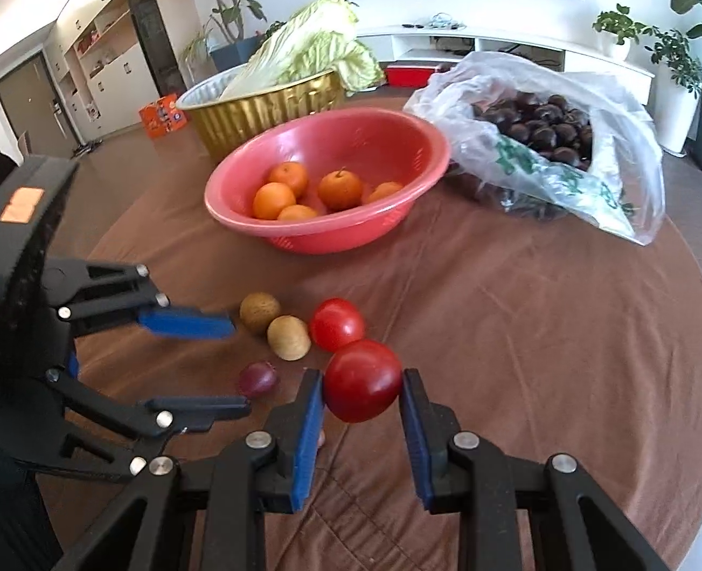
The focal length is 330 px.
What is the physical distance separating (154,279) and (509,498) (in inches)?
12.14

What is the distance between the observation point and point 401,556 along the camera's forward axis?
11.1cm

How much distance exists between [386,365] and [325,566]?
0.346 ft

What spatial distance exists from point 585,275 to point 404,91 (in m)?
1.959

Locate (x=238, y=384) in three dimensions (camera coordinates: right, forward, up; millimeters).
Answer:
(-65, 176, -56)

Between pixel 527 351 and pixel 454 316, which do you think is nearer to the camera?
pixel 527 351

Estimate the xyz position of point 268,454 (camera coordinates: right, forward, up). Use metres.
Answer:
(-0.021, 0.073, -0.042)

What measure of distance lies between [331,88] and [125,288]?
0.312 meters

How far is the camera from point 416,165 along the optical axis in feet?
0.866

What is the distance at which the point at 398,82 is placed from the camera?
181.8cm

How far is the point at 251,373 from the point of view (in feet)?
0.577

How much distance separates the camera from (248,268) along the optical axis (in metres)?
0.252

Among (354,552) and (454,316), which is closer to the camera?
(354,552)

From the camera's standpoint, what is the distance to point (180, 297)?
0.245m

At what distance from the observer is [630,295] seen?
174 millimetres

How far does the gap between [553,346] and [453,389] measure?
0.068m

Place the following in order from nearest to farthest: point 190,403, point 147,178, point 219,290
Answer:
point 190,403 → point 219,290 → point 147,178

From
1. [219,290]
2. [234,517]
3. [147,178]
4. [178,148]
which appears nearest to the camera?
[234,517]

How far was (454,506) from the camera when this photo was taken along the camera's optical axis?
64 millimetres

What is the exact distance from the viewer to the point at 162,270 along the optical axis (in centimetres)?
27.4

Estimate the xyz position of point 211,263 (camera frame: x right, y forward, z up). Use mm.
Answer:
(-119, 264, 19)

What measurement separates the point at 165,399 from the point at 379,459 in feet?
0.355

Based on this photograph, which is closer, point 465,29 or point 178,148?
point 465,29
